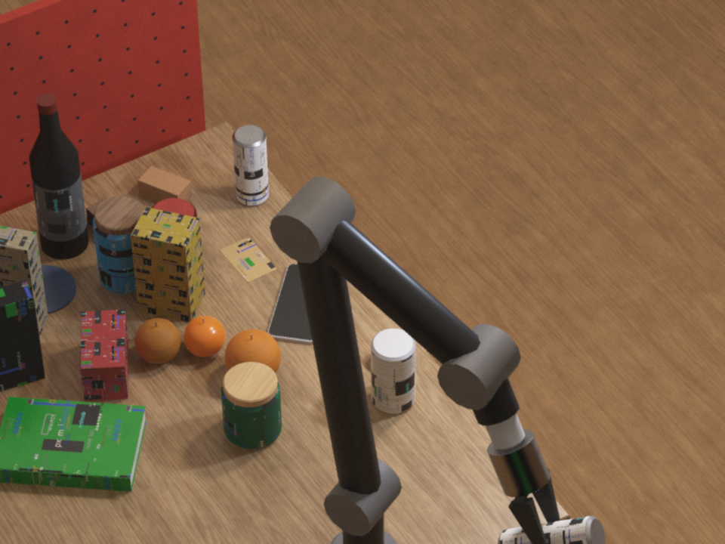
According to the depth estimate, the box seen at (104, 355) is 12.9 ft from the camera.
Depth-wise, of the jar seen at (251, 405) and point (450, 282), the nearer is the jar seen at (251, 405).
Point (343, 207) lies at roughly 10.8 ft from the camera.
